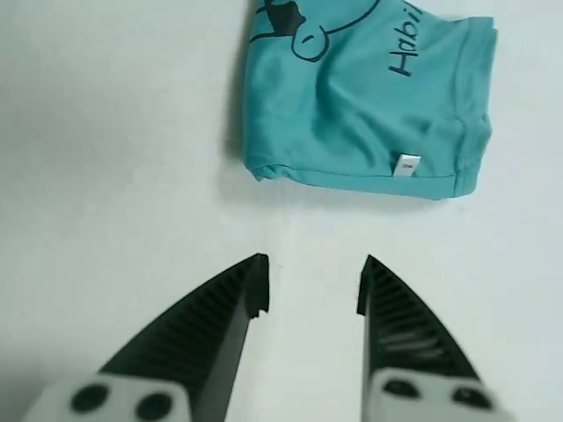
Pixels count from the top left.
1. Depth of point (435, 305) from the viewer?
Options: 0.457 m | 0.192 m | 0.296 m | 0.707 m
0.296 m
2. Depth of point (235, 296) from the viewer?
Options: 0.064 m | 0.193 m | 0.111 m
0.111 m
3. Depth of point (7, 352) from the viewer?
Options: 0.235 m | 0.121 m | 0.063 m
0.235 m
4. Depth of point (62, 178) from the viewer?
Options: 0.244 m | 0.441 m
0.244 m
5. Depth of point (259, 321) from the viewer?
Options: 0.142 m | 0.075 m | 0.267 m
0.267 m
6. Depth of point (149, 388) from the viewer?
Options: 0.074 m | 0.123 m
0.074 m
